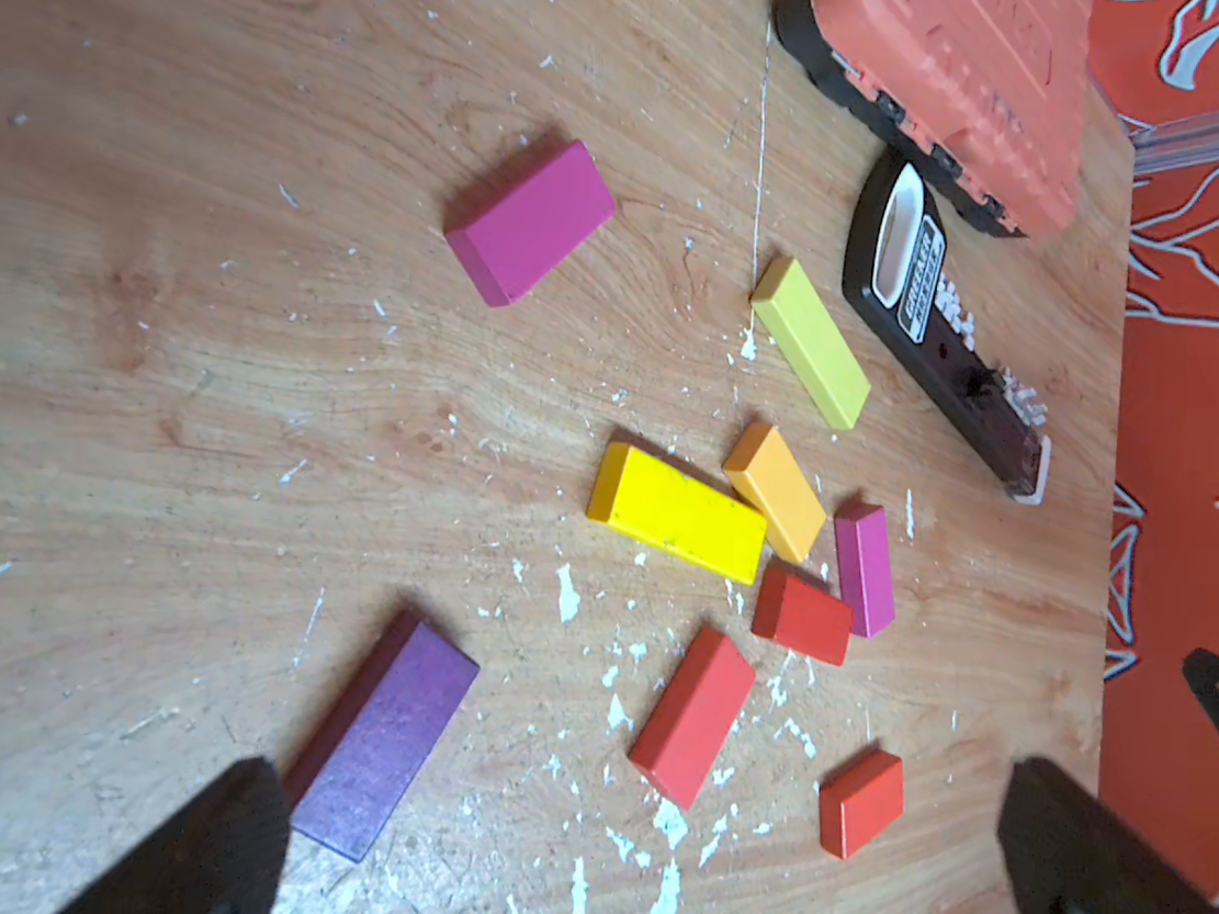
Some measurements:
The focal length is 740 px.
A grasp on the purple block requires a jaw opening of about 32 mm.
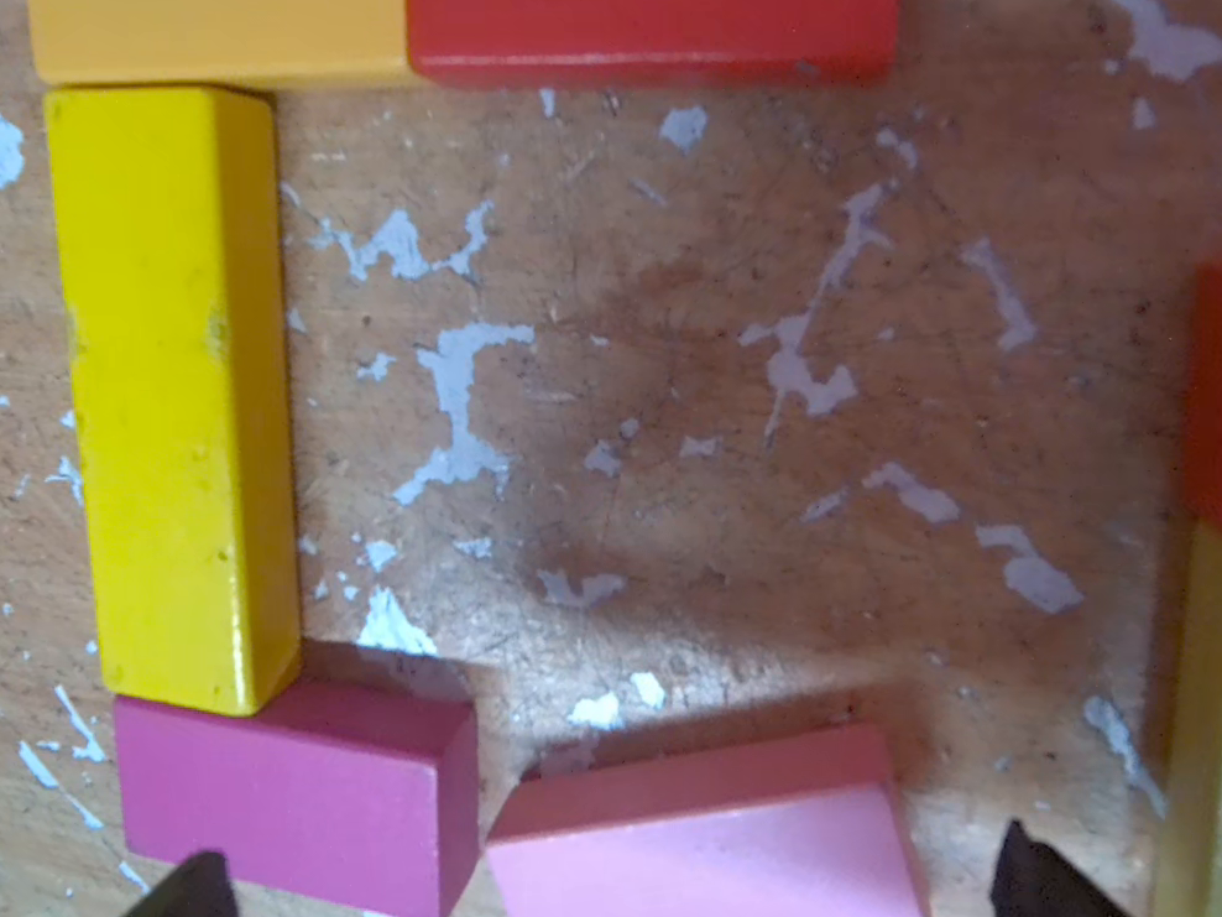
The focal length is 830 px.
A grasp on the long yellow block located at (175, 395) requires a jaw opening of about 33 mm.
